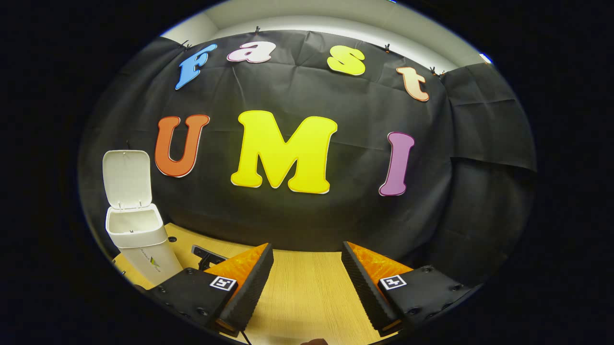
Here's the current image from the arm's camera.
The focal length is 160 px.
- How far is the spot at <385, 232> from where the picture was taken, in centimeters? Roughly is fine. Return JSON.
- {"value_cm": 66}
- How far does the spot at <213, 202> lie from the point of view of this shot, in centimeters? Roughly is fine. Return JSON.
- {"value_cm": 56}
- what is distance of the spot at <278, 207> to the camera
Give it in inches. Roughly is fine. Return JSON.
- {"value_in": 23}
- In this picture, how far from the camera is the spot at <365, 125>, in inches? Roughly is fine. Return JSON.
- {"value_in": 23}
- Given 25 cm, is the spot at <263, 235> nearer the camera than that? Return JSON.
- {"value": false}
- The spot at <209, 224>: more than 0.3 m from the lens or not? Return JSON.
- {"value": true}
